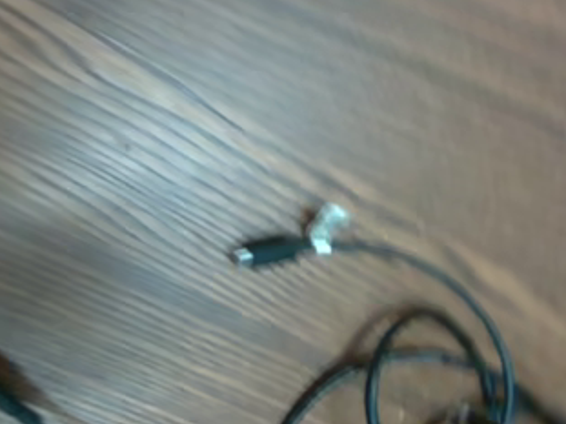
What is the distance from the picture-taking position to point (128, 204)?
0.23 m

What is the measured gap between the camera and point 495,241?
30.0 cm

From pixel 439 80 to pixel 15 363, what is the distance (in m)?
0.22

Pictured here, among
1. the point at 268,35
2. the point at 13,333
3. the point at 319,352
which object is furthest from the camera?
the point at 319,352

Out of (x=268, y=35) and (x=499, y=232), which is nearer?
(x=268, y=35)

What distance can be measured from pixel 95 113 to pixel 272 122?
0.07 m

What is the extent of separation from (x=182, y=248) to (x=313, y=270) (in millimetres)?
60

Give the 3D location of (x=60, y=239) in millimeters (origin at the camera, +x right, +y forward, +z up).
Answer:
(-84, 215, -10)

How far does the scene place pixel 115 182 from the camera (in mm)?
222

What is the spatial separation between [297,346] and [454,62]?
0.14 m

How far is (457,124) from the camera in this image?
284 millimetres

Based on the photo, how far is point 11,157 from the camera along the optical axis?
0.20 meters

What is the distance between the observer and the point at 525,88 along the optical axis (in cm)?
29.8

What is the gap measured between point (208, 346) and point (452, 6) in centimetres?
18.3

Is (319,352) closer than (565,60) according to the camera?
Yes

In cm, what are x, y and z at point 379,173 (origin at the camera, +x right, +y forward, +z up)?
(4.1, 27.0, 1.7)

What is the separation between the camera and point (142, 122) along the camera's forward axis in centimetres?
22.4

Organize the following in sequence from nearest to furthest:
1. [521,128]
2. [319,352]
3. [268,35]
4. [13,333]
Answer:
[13,333] < [268,35] < [319,352] < [521,128]

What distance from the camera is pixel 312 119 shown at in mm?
254

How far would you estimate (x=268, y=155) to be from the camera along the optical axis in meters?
0.25

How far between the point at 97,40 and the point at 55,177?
0.175 feet

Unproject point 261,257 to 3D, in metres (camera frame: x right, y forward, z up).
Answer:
(-0.010, 0.249, -0.019)

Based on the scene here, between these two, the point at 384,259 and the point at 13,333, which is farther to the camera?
the point at 384,259
